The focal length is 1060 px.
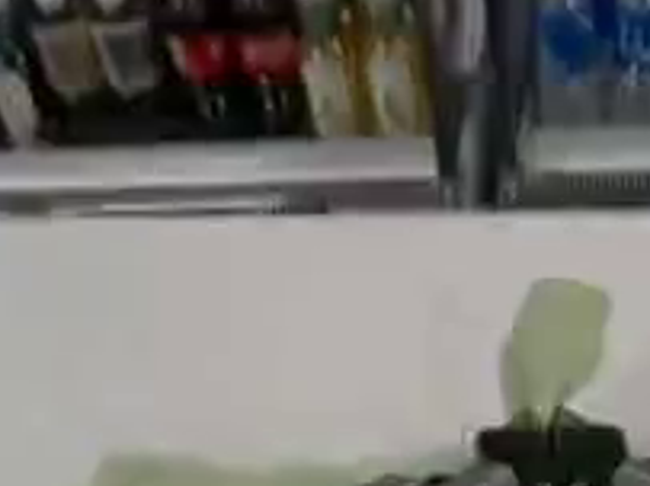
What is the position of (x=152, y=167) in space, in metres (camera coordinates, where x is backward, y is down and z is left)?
(-1.173, -0.080, 0.176)

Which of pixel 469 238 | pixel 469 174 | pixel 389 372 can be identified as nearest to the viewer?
pixel 389 372

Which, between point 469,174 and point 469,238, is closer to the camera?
point 469,238

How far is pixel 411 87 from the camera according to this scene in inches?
44.56

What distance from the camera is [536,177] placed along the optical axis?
1.056 m

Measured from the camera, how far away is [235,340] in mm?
329

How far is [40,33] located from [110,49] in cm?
7.5

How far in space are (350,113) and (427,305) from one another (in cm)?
85.1

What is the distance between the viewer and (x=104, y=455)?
30.1cm

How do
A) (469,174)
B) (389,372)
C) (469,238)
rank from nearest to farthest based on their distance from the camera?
1. (389,372)
2. (469,238)
3. (469,174)

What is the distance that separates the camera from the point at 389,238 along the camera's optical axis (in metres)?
0.355

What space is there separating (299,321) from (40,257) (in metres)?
0.105

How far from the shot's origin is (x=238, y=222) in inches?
14.84

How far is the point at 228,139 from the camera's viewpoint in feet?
3.987

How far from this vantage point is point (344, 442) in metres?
0.285

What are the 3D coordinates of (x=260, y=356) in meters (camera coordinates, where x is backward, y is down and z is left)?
(-0.321, 0.033, 0.017)

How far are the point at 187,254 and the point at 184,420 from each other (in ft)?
0.259

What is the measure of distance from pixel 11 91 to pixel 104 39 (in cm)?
14.1

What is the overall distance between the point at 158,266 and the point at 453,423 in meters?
0.127

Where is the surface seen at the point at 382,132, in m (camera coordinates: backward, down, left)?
(-1.167, -0.120, -0.066)

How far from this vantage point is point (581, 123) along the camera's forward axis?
1.094 m

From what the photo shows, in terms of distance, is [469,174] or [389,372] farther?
[469,174]
